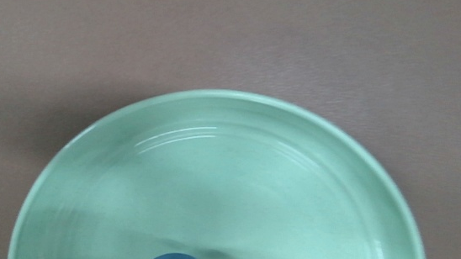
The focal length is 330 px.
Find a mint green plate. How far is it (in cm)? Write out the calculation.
Position in the image: (238, 180)
Endpoints: (27, 197), (420, 241)
Size in the image = √((420 - 27)² + (241 - 197)²) = 395 px
True size ≈ 17.9 cm
Distance from the camera = focal length × true size / size in the image = 330 × 17.9 / 395 = 15.0 cm
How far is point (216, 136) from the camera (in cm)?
15.9
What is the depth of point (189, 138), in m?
0.160
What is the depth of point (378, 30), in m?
0.153
